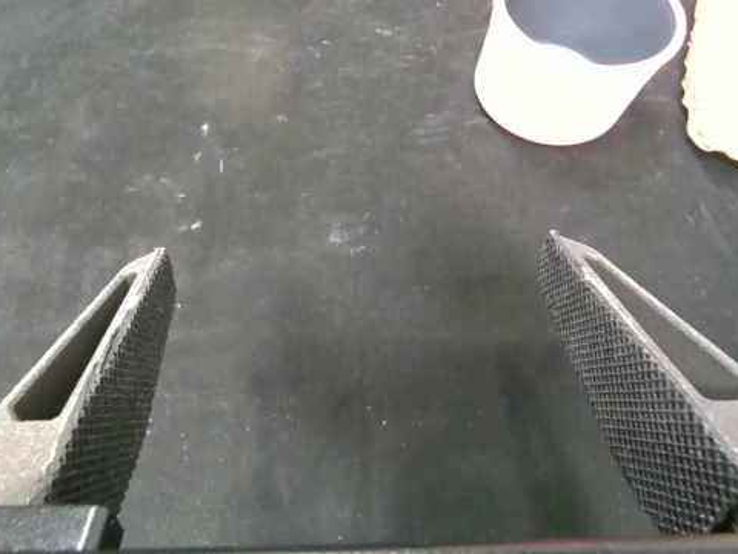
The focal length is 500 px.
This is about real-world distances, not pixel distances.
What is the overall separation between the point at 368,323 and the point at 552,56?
0.14 metres

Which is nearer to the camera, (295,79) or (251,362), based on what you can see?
(251,362)

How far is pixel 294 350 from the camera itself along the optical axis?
0.21 metres

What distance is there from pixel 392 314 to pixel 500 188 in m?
0.09

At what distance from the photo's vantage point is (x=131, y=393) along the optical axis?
92 mm

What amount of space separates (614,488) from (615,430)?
12.1 cm

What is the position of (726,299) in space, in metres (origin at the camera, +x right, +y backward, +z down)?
(0.160, -0.240, 0.010)

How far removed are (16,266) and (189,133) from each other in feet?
0.36

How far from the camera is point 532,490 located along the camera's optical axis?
0.20m

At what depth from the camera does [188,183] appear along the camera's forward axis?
24.4 cm

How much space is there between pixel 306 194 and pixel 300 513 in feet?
0.47

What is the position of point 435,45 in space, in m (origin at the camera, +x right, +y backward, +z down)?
(0.039, -0.301, -0.138)

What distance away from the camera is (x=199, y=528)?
177 millimetres

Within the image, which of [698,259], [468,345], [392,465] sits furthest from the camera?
[698,259]

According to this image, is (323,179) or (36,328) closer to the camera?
(36,328)

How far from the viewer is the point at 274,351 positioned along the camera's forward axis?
20.9 cm

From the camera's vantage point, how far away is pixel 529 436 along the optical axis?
205 mm

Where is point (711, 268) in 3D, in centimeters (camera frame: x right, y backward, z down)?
(15.8, -24.7, -0.4)

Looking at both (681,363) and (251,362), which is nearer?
(681,363)

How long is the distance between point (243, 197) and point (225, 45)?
112 mm

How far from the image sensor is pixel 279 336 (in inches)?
8.38

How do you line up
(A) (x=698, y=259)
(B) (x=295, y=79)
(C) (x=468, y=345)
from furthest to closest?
(B) (x=295, y=79) > (A) (x=698, y=259) > (C) (x=468, y=345)

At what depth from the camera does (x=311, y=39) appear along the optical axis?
29.7 centimetres
